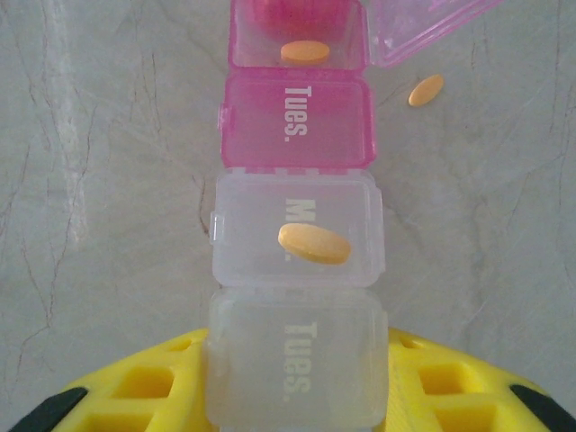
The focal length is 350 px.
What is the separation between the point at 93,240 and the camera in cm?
15.8

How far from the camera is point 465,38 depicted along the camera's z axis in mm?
145

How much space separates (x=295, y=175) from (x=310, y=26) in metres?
0.054

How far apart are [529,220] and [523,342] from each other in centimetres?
6.5

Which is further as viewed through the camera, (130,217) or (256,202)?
(130,217)

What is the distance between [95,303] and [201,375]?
0.119m

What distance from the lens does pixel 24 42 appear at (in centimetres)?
13.9

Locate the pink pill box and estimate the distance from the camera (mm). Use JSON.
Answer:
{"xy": [299, 121], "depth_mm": 93}

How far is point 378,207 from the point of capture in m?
0.088

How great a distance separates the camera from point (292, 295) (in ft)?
0.269

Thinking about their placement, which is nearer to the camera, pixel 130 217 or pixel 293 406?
pixel 293 406

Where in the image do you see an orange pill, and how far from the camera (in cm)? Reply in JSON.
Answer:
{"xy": [313, 244], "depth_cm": 8.5}

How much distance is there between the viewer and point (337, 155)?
92mm

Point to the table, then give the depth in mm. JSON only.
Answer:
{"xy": [108, 180], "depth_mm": 152}

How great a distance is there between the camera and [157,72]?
143 mm

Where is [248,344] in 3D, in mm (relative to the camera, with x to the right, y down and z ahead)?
(-8, 28, 79)

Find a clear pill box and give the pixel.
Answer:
(298, 270)

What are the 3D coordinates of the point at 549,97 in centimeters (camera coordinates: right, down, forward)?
(11.5, -5.2, 15.2)

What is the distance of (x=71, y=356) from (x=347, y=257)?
0.157 metres

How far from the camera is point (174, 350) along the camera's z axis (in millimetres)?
79
